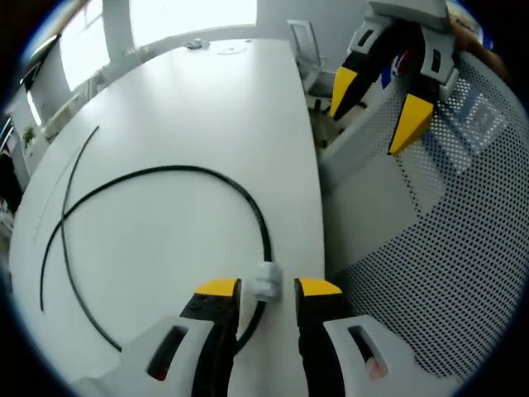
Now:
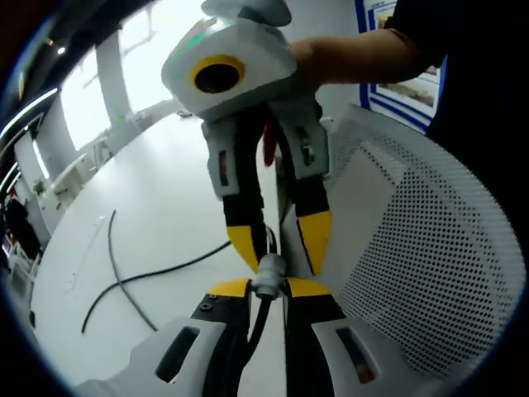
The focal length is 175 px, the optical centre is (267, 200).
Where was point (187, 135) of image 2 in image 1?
[194, 60]
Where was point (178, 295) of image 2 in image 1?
[153, 247]
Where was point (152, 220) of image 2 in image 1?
[135, 138]
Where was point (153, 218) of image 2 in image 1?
[136, 136]
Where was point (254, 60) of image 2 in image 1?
out of view
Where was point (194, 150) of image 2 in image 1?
[201, 71]
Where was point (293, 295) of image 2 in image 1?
on the gripper
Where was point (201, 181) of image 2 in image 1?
[207, 96]
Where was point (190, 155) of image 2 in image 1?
[196, 74]
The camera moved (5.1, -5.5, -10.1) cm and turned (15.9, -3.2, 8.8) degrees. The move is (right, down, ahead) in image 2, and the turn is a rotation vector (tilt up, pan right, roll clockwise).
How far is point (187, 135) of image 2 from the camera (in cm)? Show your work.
Same point in image 1: (194, 60)
Lens distortion: too large to triangulate
Depth ≈ 83.1 cm
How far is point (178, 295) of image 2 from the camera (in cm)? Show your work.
Same point in image 1: (153, 247)
Lens distortion: too large to triangulate
Depth ≈ 23.4 cm
